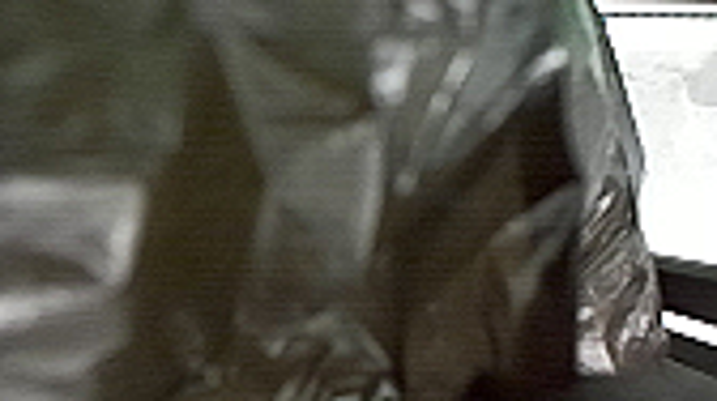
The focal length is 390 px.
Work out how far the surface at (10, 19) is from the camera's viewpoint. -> 8.1 cm.
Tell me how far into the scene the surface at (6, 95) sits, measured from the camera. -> 8.6 cm.
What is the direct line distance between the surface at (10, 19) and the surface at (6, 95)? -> 1.6 cm.
